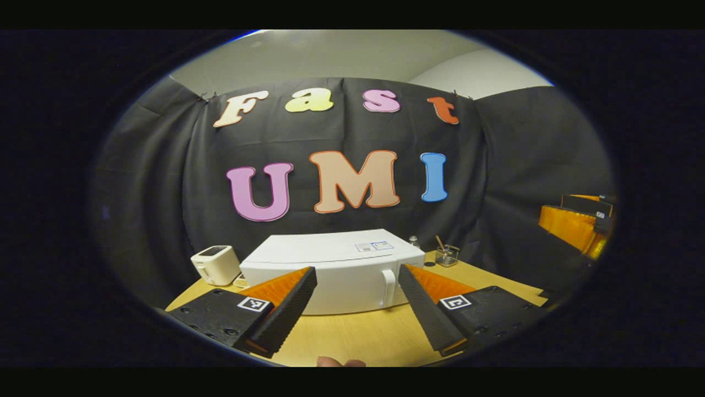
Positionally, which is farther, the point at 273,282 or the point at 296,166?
the point at 296,166

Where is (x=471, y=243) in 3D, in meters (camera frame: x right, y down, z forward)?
(0.527, 0.206, 0.642)

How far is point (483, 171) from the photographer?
619 mm

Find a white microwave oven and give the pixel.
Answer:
(330,264)

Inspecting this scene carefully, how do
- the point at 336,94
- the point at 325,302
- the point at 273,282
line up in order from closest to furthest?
the point at 273,282 < the point at 325,302 < the point at 336,94

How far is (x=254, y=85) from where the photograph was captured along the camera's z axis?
1.445 ft

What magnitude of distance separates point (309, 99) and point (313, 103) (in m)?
0.025

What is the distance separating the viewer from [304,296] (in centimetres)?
10.1

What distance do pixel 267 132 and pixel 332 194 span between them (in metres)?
0.325

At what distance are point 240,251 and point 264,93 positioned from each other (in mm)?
648

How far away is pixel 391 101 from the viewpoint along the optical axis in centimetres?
52.9

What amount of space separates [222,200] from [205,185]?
0.322 ft

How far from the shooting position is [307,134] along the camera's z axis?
513 mm

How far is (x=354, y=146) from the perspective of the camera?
53.1 cm

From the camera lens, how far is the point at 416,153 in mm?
560

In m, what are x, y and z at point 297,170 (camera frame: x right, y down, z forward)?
(-0.175, -0.115, 0.516)

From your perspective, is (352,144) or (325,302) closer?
(325,302)

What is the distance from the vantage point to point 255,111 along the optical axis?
46.6cm

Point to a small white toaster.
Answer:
[216,264]
